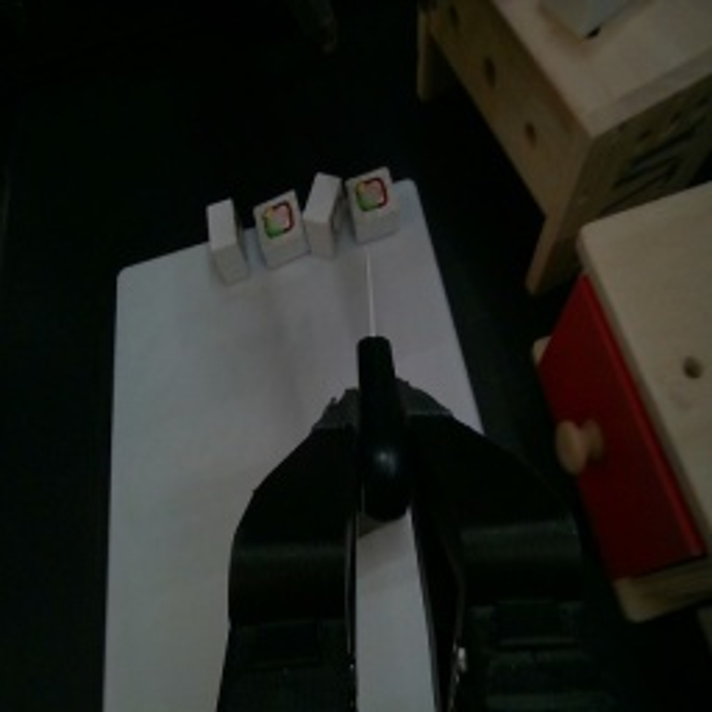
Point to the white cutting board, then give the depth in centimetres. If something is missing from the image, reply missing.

(209,418), 30.9 cm

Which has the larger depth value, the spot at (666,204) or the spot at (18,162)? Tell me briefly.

The spot at (18,162), it's more distant.

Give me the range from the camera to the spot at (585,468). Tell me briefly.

25.4 cm or so.

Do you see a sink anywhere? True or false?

False

